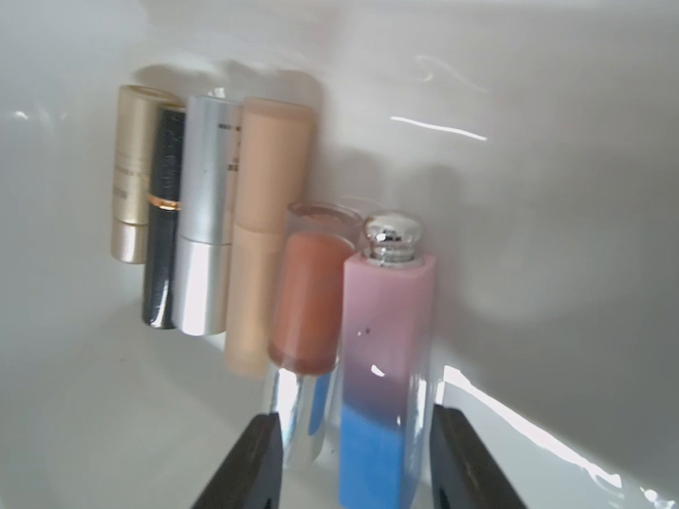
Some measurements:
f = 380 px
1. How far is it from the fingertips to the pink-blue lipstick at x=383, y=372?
1.6 cm.
